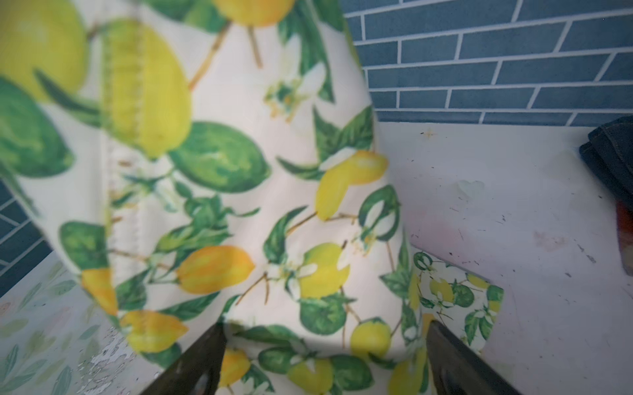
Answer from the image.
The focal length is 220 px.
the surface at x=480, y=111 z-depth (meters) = 0.417
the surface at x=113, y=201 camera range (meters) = 0.060
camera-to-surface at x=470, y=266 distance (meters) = 0.260
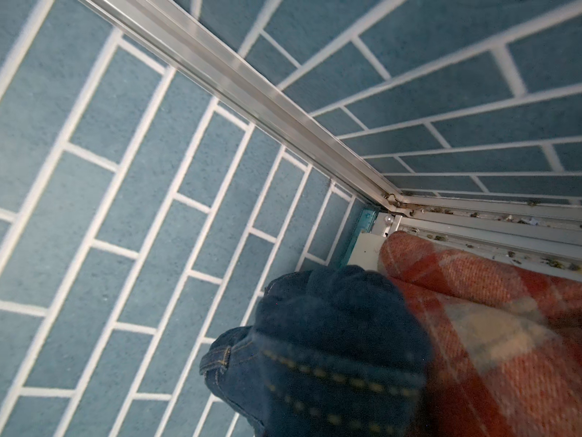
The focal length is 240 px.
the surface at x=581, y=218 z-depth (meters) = 0.183
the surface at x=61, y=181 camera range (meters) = 0.223
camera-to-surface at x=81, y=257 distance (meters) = 0.233
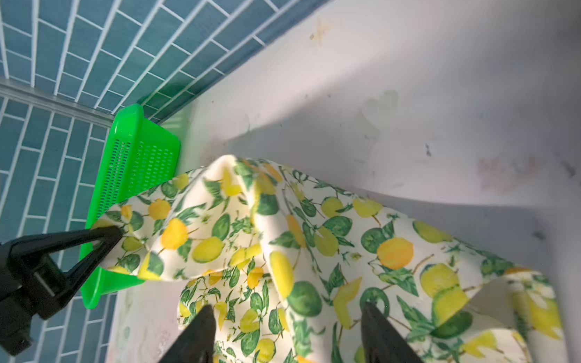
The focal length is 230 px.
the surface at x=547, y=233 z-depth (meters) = 0.139
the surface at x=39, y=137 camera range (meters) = 0.587
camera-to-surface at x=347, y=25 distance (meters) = 0.265
